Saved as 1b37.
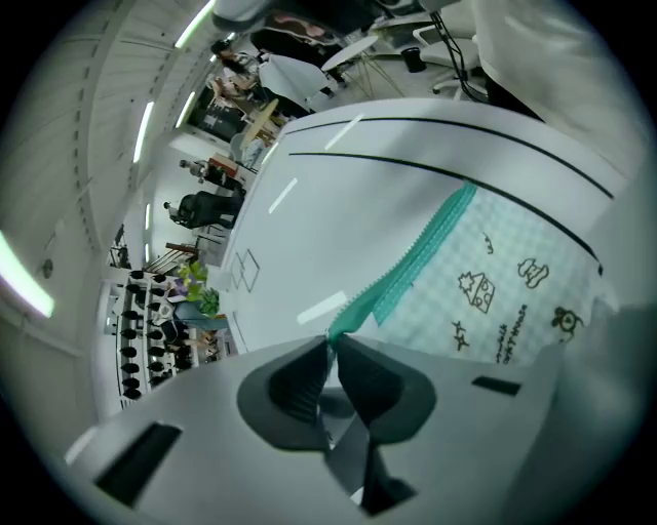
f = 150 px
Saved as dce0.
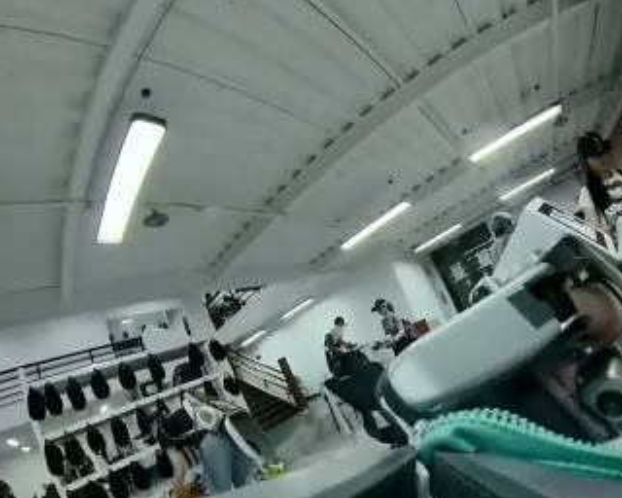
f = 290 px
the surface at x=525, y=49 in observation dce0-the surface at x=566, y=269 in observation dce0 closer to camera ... surface at x=566, y=269 in observation dce0
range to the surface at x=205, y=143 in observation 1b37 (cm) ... 354.9
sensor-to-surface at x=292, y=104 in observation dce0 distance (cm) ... 227.2
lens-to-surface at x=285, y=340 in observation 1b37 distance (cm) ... 22.9
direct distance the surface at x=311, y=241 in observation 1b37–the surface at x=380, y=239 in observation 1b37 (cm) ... 10.2
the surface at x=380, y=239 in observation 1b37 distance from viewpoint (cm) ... 15.6
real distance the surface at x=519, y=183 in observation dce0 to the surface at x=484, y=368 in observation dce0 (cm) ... 558.0
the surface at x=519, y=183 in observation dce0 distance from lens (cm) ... 427.9
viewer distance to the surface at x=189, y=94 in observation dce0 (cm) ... 190.7
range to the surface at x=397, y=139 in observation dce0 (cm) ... 303.0
